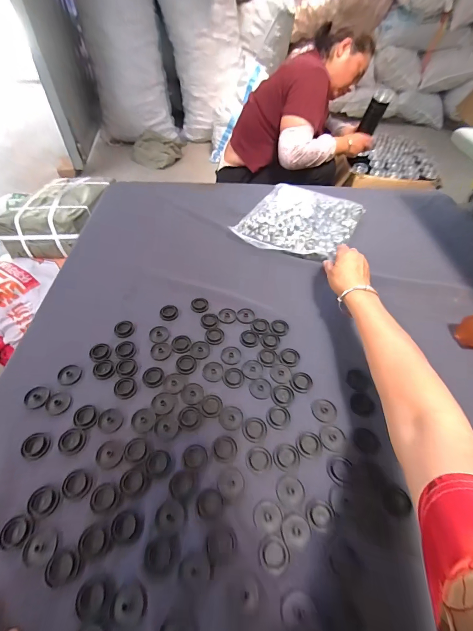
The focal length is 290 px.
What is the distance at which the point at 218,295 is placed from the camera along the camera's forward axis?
1.883ft

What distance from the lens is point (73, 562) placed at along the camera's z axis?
1.022ft

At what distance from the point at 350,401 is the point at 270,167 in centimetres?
106.3

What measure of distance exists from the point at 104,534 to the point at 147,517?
0.047 metres

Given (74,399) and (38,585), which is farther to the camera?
(74,399)

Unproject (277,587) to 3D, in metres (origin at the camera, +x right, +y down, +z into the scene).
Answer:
(0.042, 0.283, 0.306)

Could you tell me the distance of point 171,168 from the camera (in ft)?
6.397

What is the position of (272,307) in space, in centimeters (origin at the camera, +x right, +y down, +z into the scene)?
(6.7, -1.6, 55.2)

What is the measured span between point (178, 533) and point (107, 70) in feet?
8.659

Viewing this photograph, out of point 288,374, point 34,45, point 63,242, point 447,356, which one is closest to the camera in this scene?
point 288,374

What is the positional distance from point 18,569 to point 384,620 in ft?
1.218

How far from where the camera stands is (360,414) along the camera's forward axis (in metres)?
0.418

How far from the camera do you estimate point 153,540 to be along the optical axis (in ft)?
1.069

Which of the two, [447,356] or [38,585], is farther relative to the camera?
[447,356]

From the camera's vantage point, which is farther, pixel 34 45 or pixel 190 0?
pixel 190 0

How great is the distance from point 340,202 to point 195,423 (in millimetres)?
624

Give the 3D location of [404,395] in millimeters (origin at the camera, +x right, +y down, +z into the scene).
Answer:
(185, 89, 325)

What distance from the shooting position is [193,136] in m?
2.240

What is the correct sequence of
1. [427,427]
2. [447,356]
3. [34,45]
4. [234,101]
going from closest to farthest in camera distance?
[427,427] → [447,356] → [34,45] → [234,101]

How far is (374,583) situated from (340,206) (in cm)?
70.1

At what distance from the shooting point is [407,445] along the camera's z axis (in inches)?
11.64

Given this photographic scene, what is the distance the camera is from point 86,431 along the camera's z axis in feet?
1.308

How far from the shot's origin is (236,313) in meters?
0.538
